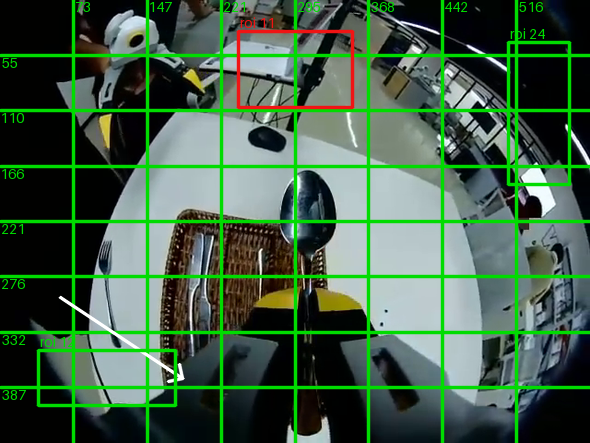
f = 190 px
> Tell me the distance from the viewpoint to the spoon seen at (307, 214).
14.1 cm.
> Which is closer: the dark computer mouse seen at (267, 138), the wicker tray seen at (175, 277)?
The wicker tray.
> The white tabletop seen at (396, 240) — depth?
47.3 cm.
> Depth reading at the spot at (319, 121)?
222.7 cm.
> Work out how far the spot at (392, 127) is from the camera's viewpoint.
299.5 cm.
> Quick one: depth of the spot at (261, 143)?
46.9 cm.
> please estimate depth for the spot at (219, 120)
47.9 cm.
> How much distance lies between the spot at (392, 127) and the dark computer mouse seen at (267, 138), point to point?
323.1 cm.
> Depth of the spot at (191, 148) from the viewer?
40.0 cm.
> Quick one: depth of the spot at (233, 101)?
184.6 cm.
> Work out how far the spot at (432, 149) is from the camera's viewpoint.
335.2 cm.
